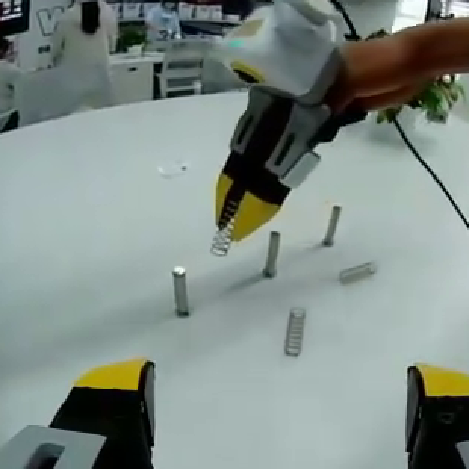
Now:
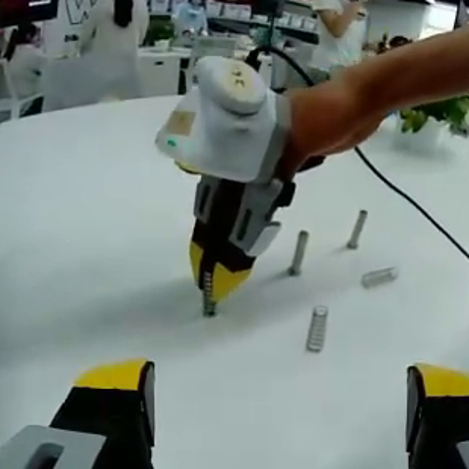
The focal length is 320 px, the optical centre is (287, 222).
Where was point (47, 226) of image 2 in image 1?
[23, 244]
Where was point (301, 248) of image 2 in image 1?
[274, 249]
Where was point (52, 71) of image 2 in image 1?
[26, 85]
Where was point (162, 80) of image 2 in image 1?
[136, 87]
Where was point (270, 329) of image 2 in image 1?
[246, 334]
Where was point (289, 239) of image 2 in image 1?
[262, 242]
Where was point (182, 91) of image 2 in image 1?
[157, 96]
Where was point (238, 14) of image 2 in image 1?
[209, 15]
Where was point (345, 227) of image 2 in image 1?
[319, 225]
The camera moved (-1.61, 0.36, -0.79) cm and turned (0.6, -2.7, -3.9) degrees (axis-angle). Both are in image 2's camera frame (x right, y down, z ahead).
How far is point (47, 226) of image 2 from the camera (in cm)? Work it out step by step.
In image 1: (23, 244)
Lens distortion: too large to triangulate
Depth ≈ 36.0 cm
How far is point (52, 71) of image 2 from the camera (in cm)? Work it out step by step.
In image 1: (26, 85)
Lens distortion: too large to triangulate
Depth ≈ 84.8 cm
